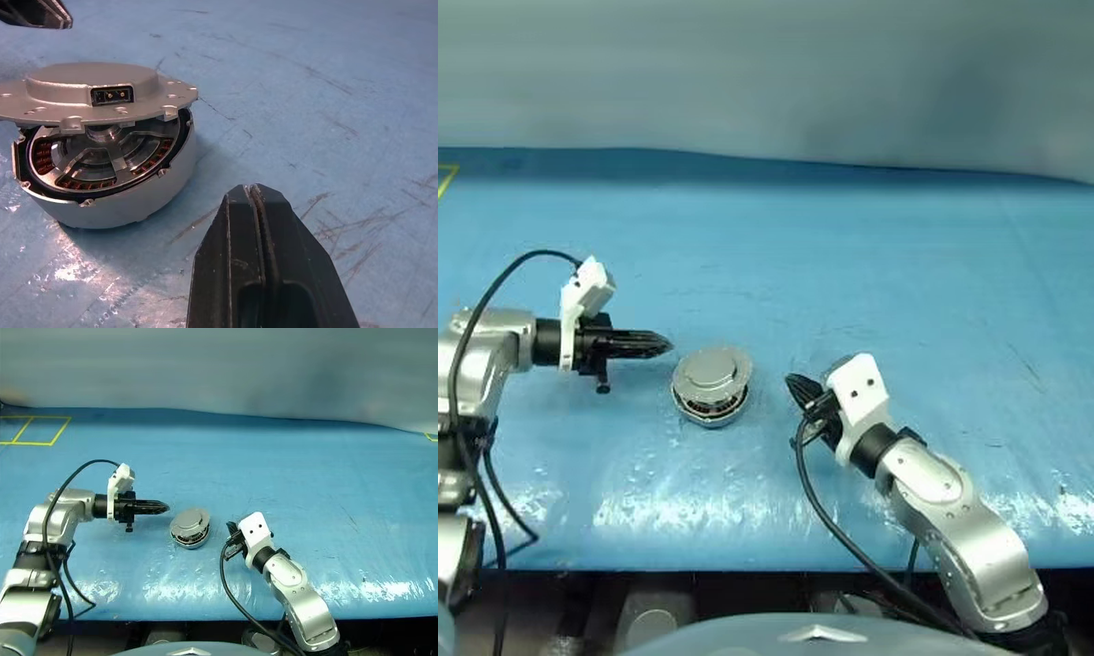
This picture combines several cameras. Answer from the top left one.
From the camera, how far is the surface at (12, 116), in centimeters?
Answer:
10.4 centimeters.
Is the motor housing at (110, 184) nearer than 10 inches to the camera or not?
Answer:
Yes.
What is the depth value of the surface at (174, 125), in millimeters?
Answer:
155 millimeters.
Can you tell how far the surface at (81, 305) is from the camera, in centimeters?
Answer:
13.1 centimeters.
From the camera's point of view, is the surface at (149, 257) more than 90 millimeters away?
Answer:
Yes.
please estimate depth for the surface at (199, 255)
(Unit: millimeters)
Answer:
69 millimeters.
